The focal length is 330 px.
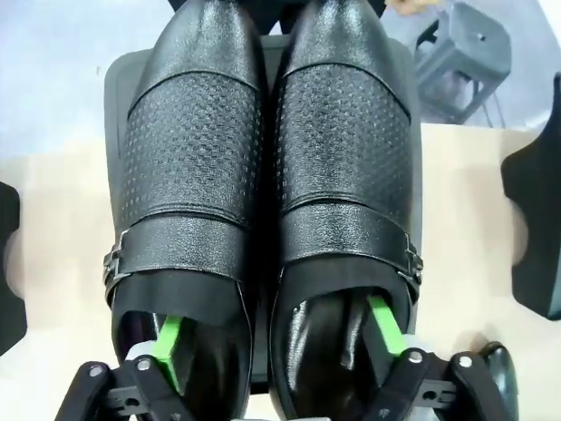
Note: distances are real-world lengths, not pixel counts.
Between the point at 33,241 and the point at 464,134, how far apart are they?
0.49 meters

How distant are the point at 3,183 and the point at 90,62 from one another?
109.8cm

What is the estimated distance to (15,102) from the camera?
1.03 metres

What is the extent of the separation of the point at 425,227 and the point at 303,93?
0.22 m

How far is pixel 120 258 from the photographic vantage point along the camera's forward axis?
12.6 centimetres

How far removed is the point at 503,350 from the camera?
0.861ft

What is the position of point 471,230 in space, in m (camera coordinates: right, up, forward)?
(0.205, -0.020, 0.311)

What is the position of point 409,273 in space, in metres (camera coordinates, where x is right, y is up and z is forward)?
(0.055, -0.027, 0.130)

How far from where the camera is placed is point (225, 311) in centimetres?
11.8

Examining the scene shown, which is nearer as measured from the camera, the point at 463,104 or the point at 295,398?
the point at 295,398

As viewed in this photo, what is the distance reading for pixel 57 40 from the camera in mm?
1072

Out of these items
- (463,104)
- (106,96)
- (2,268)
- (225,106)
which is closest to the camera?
(225,106)

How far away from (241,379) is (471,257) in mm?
283

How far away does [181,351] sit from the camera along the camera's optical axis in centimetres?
11.3

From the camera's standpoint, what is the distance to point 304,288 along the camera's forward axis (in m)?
0.12

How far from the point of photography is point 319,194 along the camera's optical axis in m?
0.14

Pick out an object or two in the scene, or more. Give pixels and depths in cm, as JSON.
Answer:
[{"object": "shoes", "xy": [196, 157], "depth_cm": 13.6}]

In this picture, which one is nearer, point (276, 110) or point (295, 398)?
point (295, 398)
